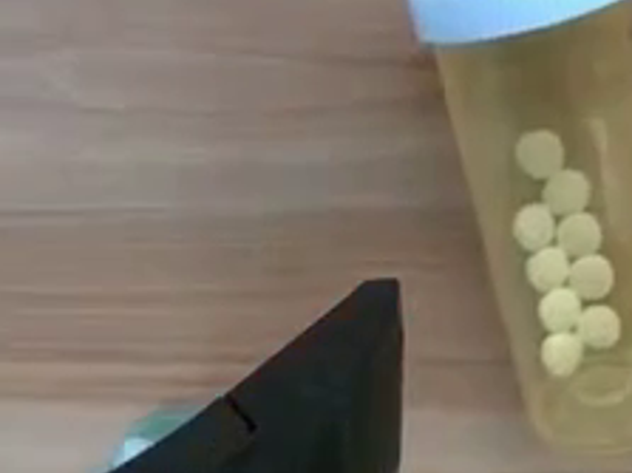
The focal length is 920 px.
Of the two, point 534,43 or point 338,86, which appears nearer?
point 534,43

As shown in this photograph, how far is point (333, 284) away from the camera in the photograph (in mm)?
142

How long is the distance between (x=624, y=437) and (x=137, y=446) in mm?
77

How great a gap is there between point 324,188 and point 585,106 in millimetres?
42

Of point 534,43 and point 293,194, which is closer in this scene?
point 534,43

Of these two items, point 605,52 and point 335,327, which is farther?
point 605,52

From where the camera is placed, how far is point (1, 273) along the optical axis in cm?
15.2

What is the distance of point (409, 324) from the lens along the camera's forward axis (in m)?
0.142

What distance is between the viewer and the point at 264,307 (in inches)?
5.74

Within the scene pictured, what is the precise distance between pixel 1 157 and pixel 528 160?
7.9cm

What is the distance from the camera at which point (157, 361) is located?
153 millimetres

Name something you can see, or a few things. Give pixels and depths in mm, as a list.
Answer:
- yellowish bottle [559, 259]: 120 mm

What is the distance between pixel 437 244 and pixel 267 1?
43mm

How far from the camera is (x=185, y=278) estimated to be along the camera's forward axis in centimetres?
14.6

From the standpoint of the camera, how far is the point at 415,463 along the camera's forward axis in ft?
0.493

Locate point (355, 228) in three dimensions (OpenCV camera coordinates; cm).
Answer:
(0.6, -0.1, 13.8)

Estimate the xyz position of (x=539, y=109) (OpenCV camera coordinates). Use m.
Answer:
(0.029, -0.016, 0.114)

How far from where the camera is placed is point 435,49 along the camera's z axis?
12.5 cm
